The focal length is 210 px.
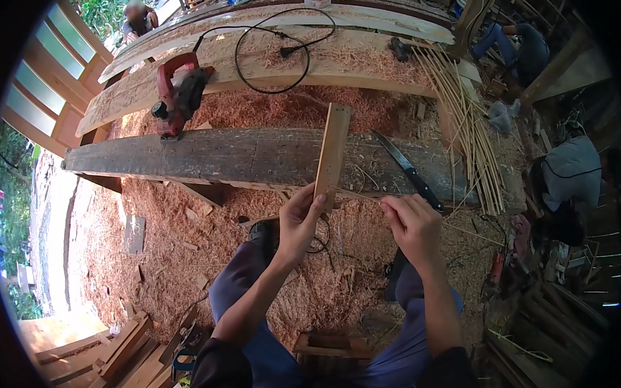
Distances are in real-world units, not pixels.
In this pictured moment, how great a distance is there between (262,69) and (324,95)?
51.9 centimetres

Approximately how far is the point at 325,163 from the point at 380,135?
16.3 cm

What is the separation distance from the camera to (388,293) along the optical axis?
0.812 m

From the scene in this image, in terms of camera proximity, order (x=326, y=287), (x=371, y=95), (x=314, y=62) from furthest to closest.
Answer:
1. (x=371, y=95)
2. (x=326, y=287)
3. (x=314, y=62)

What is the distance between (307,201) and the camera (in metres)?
0.352

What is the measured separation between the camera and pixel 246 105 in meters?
0.866

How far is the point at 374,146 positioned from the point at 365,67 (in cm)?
25.5

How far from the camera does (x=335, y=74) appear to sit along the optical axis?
48.3 centimetres

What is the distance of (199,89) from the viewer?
0.451 meters

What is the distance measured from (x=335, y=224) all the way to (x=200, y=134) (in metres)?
0.644

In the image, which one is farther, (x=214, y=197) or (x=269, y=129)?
(x=214, y=197)

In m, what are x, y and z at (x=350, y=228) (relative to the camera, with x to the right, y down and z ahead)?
(0.173, 0.149, 0.884)

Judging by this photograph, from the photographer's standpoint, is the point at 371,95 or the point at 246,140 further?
the point at 371,95

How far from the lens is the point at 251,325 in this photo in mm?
327

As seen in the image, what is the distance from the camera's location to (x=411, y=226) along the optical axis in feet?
0.906

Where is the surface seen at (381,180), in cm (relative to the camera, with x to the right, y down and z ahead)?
(13.6, -2.5, 38.9)

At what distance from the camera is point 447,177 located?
0.385 m

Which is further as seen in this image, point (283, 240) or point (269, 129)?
point (269, 129)

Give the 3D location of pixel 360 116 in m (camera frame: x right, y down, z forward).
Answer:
(0.239, -0.373, 0.934)

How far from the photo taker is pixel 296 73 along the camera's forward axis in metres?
0.487

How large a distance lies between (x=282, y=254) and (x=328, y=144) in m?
0.190

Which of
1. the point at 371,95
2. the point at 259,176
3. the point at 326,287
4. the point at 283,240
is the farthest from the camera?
the point at 371,95

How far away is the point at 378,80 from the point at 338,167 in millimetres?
321
